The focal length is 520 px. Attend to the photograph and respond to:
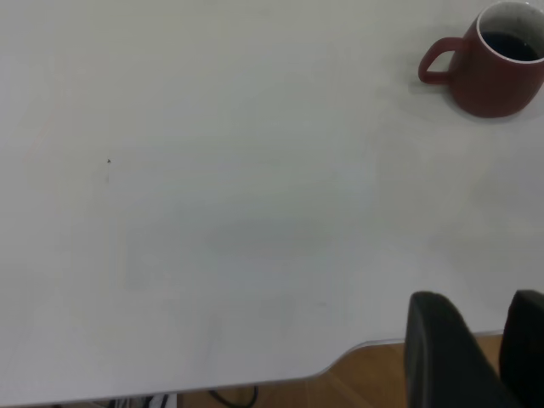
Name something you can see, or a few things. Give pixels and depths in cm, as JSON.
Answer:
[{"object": "red cup", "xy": [493, 69], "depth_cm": 49.4}]

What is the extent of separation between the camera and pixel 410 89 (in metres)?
0.572

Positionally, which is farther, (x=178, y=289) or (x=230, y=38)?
(x=230, y=38)

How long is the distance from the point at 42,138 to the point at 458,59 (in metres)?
0.436

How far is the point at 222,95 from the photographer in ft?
1.876

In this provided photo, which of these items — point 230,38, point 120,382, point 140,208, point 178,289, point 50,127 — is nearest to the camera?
point 120,382

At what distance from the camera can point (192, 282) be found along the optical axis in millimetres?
482

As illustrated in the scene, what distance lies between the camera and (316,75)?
582mm

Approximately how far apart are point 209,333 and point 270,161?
7.22 inches

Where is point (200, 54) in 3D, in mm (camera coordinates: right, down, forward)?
(-88, -177, 596)

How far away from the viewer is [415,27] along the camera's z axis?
0.609 m

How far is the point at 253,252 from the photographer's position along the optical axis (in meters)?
0.494

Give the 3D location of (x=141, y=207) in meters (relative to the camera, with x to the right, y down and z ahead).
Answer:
(-0.134, -0.002, 0.515)

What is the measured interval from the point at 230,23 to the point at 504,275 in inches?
16.01

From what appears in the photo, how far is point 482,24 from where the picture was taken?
50.9 cm

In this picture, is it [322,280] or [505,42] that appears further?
[505,42]

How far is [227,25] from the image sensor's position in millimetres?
614

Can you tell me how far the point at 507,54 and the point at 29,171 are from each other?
501 mm
